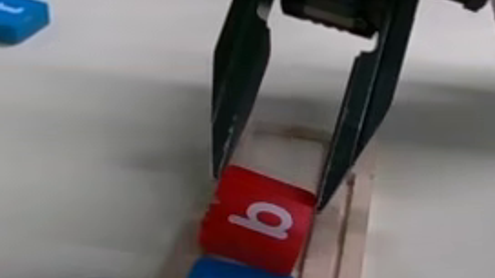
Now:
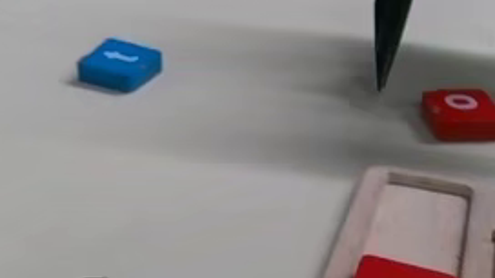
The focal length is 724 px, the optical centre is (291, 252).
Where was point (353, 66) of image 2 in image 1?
hidden
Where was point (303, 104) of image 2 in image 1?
[189, 55]
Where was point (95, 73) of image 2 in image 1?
out of view
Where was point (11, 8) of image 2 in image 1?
out of view
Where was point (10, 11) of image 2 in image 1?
out of view
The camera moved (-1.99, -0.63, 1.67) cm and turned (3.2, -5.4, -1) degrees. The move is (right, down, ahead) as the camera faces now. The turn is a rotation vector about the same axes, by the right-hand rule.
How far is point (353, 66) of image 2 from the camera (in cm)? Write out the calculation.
Same point in image 1: hidden, so can't triangulate
Depth ≈ 37.4 cm
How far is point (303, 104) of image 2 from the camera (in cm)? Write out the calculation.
Same point in image 1: (189, 55)
Lens distortion: small
With the camera's turn undone = (189, 55) rotated by (-3.2, 5.4, 1) degrees = (262, 98)
Disparity in x = 262 - 303 = -41 px
Pixels from centre = 262 - 291 = -29 px
Depth = (focal length · move right - pixels from centre · move ahead) / disparity = (724 · (-1.99) - (-29) · 1.67) / (-41) = (-1440.76 - (-48.43)) / (-41) = -1392.33 / (-41) = 34.0 cm
